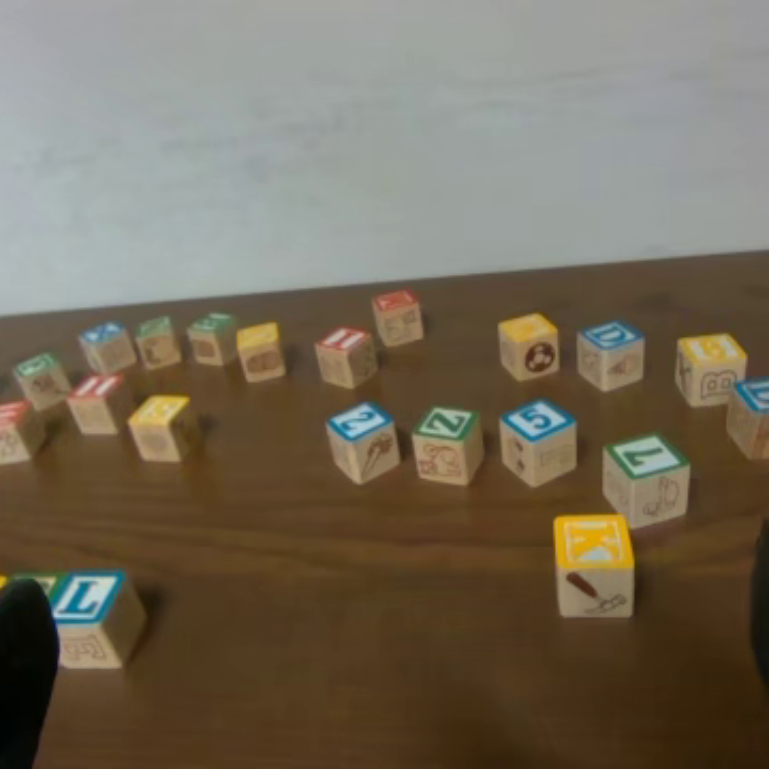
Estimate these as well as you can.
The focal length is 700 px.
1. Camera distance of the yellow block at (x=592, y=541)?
roughly 28.9 cm
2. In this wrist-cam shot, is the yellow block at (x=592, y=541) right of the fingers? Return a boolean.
true
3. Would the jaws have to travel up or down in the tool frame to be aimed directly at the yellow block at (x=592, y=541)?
down
